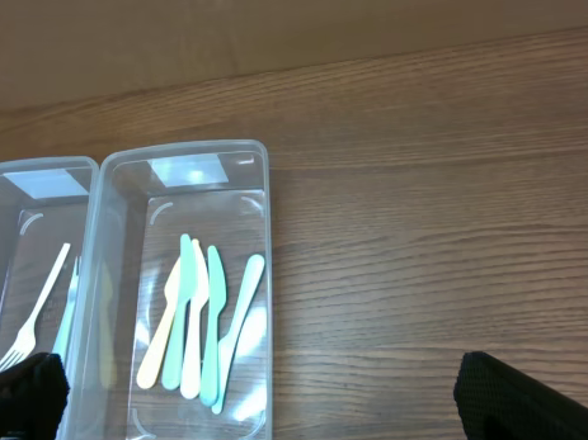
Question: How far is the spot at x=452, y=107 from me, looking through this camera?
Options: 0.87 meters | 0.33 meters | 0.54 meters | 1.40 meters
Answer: 0.54 meters

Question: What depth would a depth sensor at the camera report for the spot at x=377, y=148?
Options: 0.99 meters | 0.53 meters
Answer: 0.53 meters

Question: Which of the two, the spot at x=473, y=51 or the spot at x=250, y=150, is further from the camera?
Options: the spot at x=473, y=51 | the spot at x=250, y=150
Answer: the spot at x=473, y=51

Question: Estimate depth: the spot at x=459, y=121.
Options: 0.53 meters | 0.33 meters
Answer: 0.53 meters

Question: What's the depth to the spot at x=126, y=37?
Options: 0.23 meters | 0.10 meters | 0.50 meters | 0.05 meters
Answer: 0.50 meters

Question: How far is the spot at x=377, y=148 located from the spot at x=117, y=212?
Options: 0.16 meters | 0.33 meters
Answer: 0.33 meters

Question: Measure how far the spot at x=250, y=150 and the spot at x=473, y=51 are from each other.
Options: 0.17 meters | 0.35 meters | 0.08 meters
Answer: 0.35 meters

